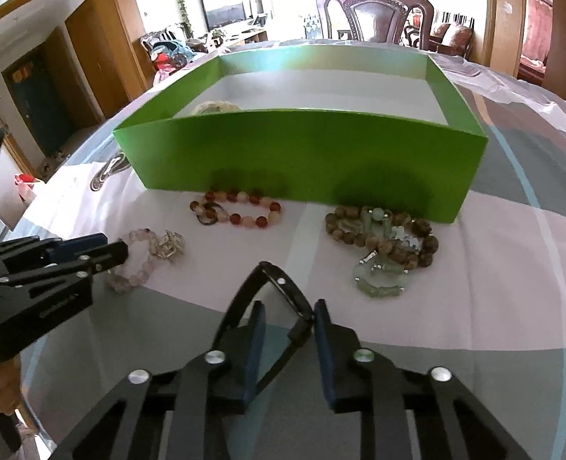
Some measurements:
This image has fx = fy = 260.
**What depth would a depth sensor at the camera report for the spot at (386,281)?
A) 9.1 inches
B) 5.2 inches
C) 15.9 inches
D) 27.8 inches**
B)

**Is the spot at (280,380) less than 3 inches out from the lens?
A) Yes
B) No**
B)

**Depth comparison between the spot at (489,378) and the spot at (406,65): which is farther?
A) the spot at (406,65)
B) the spot at (489,378)**
A)

**How long would a straight line from the spot at (280,380) to the spot at (373,291) be?
A) 0.9 inches
B) 2.7 inches
C) 1.5 inches
D) 0.5 inches**
B)

**Is the spot at (86,189) out past 6 inches from the camera?
A) Yes
B) No**
A)

